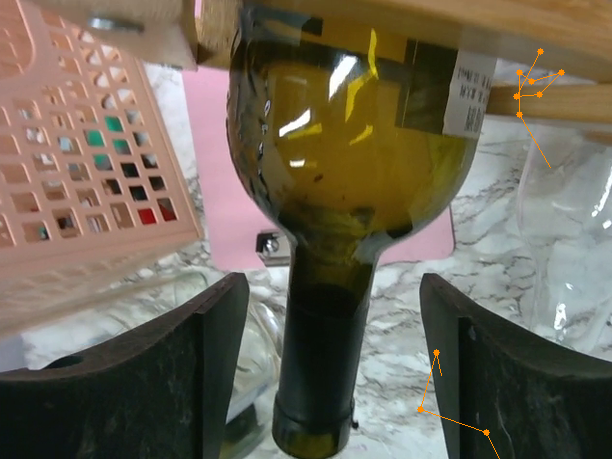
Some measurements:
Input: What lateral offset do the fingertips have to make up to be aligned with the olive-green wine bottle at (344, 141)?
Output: 4 mm right, approximately.
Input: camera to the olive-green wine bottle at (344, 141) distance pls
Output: Maybe 97 mm.
